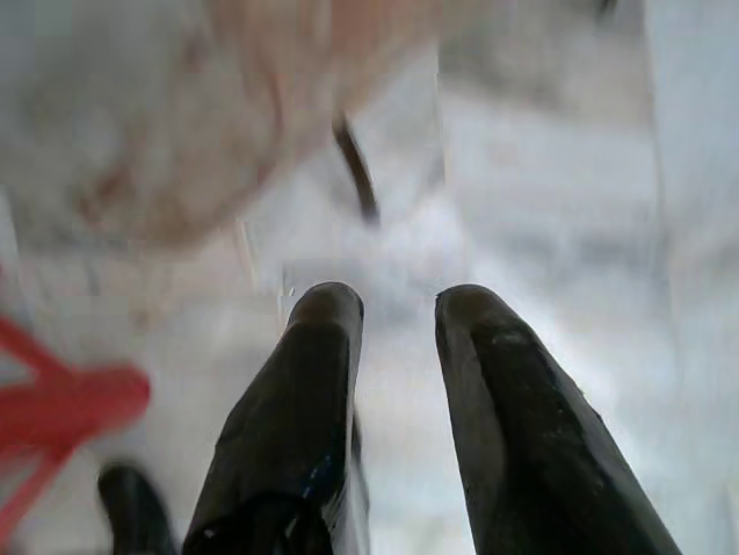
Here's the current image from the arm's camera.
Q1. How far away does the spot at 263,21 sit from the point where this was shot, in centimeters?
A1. 24.4 cm.

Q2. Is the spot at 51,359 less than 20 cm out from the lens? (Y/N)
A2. N.

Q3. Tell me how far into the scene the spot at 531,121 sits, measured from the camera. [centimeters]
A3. 68.0 cm.

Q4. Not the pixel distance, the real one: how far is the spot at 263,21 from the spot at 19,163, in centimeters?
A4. 76.4 cm.

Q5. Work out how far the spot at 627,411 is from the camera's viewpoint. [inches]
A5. 26.0 in.

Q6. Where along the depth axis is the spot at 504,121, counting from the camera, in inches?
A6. 26.7 in.

